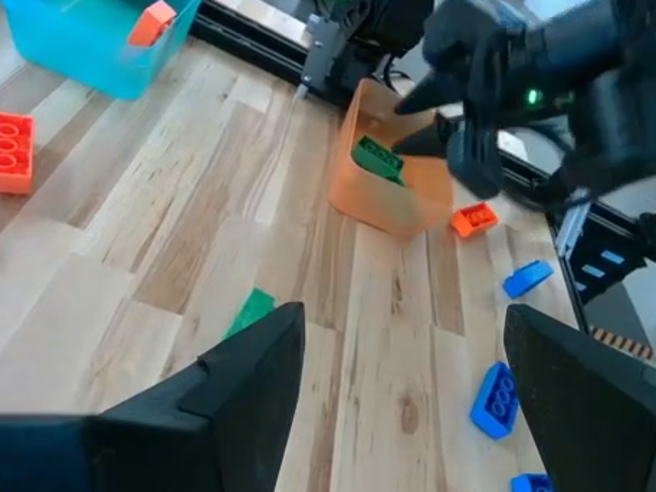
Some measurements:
| range to point <137, 279> | 0.369m |
| foreground pick, point <302, 180> vs point <112, 278> | point <112, 278> |
| lens-to-point <249, 61> distance | 0.618m |
| point <111, 299>–point <302, 180> distance | 0.240m |
| point <212, 341> camera depth | 0.362m |
